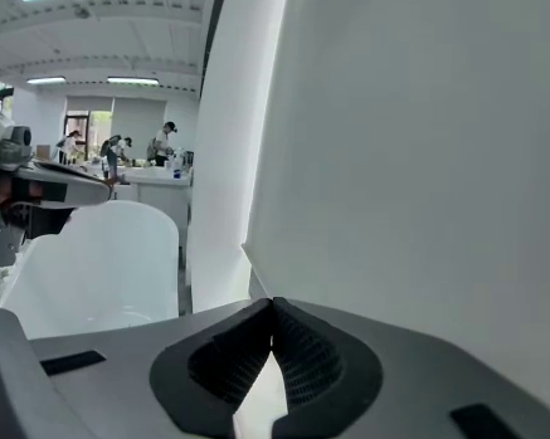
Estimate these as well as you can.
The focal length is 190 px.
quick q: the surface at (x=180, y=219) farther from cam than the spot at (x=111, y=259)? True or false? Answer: true
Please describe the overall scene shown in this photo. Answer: The photo looks past a dark gripper with two ribbed black fingers into a bright, mostly white room. A large, plain pale surface fills the right side, while a smooth, white, curved object stands at the left. In the background, people wearing dark caps are standing by a white counter, near a window.
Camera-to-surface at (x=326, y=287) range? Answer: Roughly 274 mm.
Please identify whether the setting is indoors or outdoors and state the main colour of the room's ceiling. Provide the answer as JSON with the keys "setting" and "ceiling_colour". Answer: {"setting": "indoors", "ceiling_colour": "white"}
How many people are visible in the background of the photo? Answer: Three people
